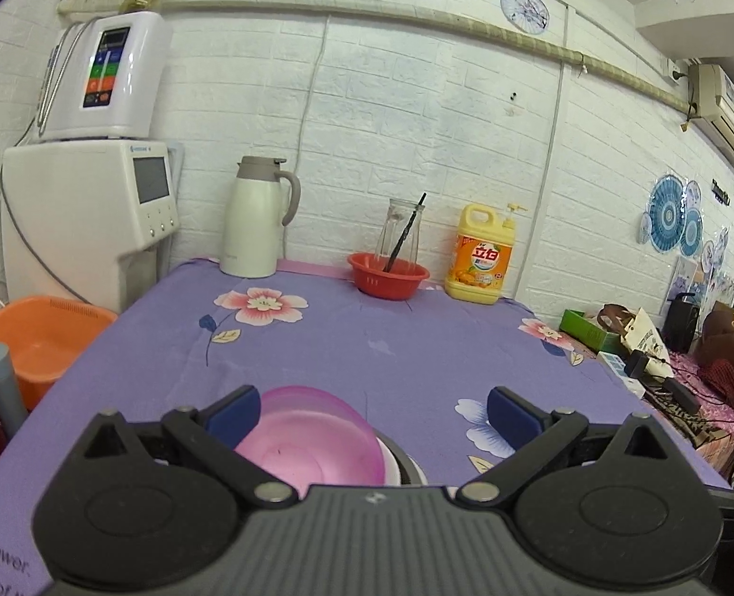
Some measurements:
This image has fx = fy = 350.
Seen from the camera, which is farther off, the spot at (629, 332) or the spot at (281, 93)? The spot at (629, 332).
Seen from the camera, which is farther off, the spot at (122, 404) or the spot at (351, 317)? The spot at (351, 317).
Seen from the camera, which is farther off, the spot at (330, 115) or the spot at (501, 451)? The spot at (330, 115).
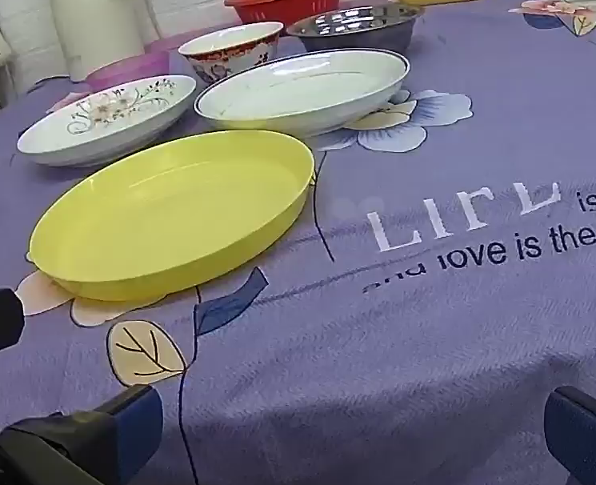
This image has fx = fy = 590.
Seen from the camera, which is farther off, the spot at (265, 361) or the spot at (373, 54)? The spot at (373, 54).
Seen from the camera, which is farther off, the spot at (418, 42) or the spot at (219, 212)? The spot at (418, 42).
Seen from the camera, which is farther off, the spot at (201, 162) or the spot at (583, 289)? The spot at (201, 162).
